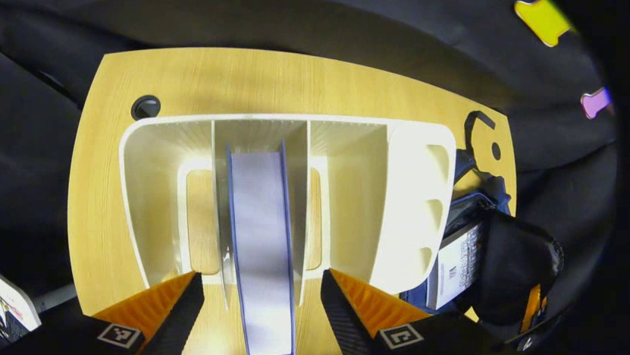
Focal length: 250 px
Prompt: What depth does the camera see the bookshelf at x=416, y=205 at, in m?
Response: about 0.242 m

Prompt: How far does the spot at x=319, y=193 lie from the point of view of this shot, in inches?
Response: about 14.6 in

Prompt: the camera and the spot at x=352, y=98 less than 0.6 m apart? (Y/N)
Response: Y

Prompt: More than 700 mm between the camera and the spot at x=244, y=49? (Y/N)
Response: N

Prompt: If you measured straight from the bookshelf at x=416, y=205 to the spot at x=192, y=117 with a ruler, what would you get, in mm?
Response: about 234 mm

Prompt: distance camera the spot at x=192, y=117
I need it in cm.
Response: about 16.0 cm

